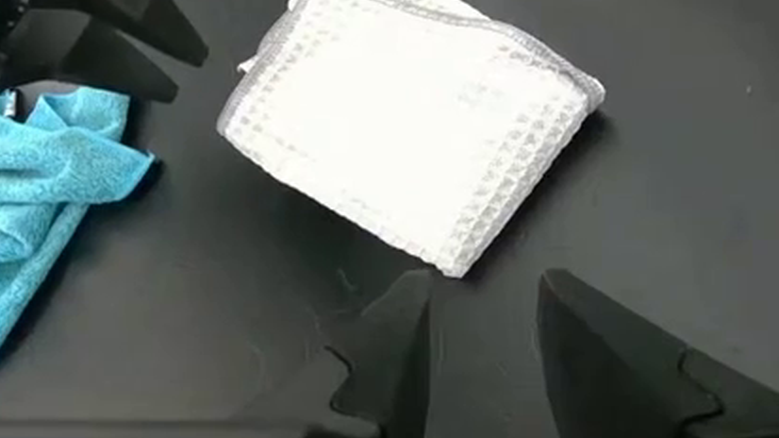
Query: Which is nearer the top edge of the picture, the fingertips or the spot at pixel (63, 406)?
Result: the fingertips
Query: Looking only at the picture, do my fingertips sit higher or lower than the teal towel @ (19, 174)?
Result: lower
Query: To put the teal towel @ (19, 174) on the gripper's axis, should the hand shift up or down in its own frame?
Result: down
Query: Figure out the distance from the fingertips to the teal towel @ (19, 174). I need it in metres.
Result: roughly 0.375 m
